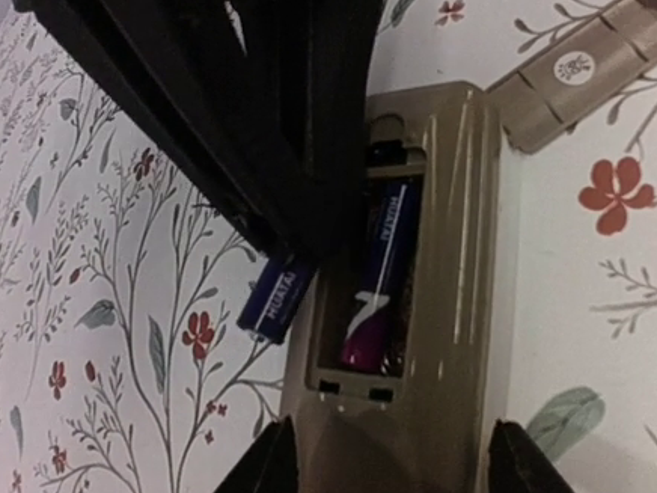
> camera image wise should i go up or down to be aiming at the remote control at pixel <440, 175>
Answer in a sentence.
Move up in the image.
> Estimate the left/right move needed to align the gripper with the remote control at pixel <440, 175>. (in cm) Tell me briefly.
About 1.0 cm to the right.
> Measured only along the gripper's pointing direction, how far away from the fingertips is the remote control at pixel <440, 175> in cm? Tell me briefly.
4.1 cm from the fingertips.
